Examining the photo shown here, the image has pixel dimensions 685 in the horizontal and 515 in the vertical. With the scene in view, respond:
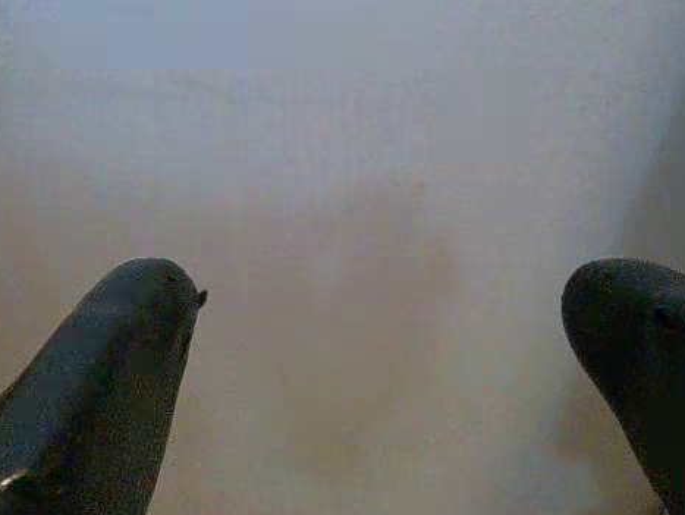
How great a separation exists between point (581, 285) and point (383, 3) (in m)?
0.237

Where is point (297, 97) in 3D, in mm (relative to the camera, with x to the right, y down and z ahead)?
(-26, -92, 340)

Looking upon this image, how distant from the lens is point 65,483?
5.8 centimetres

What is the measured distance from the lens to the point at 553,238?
1.203ft

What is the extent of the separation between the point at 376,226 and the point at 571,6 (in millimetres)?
174

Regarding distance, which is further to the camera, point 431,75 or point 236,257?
point 236,257

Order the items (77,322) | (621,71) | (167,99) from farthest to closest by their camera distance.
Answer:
(167,99) > (621,71) > (77,322)

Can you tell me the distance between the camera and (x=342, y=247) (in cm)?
40.7

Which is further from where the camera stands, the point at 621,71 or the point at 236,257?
the point at 236,257

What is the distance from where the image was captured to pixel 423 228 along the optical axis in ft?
1.257

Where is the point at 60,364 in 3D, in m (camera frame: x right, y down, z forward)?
(-0.032, 0.012, 0.068)

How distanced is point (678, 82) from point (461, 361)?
9.69 inches

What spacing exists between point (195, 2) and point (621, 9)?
214 millimetres

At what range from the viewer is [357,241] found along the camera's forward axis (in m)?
0.402

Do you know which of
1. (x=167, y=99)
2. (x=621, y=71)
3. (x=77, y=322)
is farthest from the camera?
(x=167, y=99)

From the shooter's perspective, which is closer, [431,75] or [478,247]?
[431,75]

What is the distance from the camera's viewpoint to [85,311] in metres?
0.079

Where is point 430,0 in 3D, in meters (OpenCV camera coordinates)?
(0.044, -0.127, 0.288)

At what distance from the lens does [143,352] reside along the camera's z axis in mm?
77

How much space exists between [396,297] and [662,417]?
349mm

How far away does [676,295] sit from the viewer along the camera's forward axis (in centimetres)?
7.8

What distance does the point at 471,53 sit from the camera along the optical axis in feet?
0.991

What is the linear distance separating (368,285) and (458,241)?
76 millimetres
